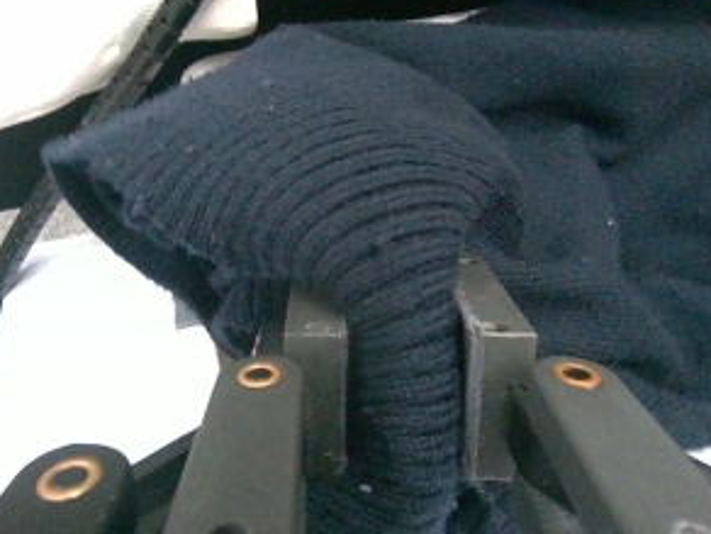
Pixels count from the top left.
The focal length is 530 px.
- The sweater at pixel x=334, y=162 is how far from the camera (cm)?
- 9.1 cm from the camera.
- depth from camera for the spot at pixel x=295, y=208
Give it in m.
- It's roughly 0.088 m from the lens.
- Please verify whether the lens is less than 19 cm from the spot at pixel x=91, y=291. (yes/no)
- No
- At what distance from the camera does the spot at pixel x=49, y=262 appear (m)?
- Roughly 0.258 m.
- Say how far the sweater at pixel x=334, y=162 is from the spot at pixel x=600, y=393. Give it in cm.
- Around 5.4 cm, point to point.
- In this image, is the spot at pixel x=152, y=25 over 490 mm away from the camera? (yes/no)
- No
